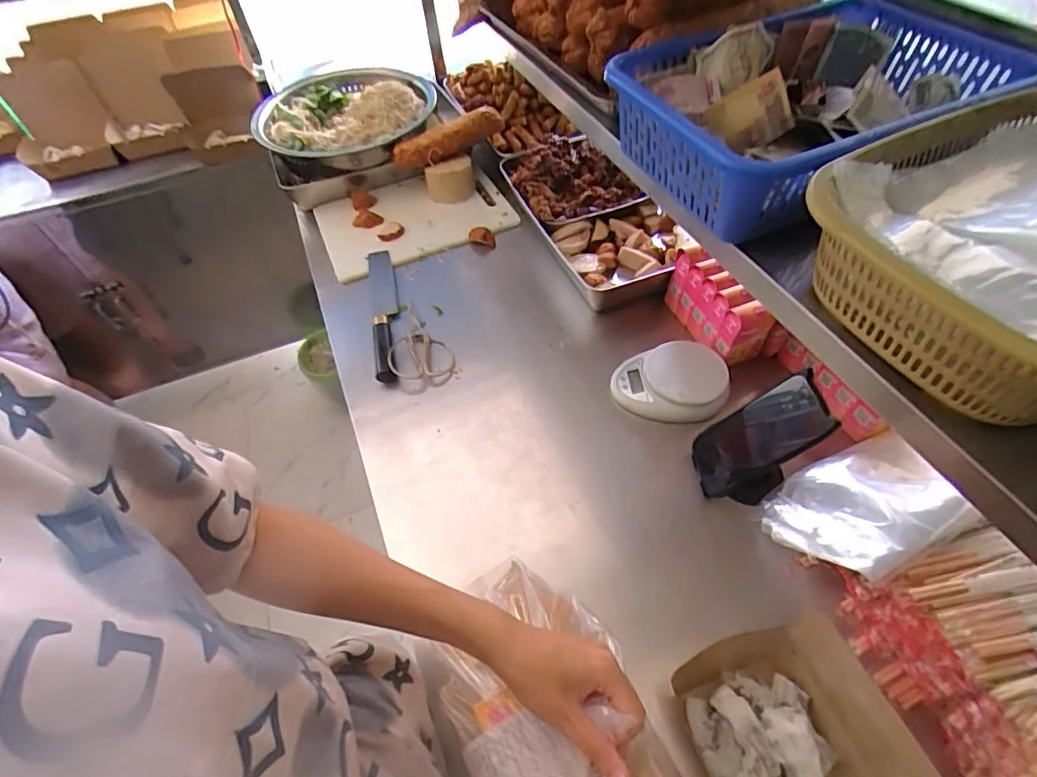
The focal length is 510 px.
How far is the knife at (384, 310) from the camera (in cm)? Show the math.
Opposite edges: (380, 251), (391, 385)
Real size across the line of sight ≈ 22.2 cm
Size in the image = √((391 - 380)² + (385 - 251)²) = 134 px
Depth = focal length × real size / size in the image = 510 × 22.2 / 134 = 84.5 cm
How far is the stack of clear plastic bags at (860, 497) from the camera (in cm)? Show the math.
Opposite edges: (762, 528), (985, 521)
Real size across the line of sight ≈ 24.2 cm
Size in the image = √((985 - 762)² + (528 - 521)²) = 223 px
Depth = focal length × real size / size in the image = 510 × 24.2 / 223 = 55.3 cm
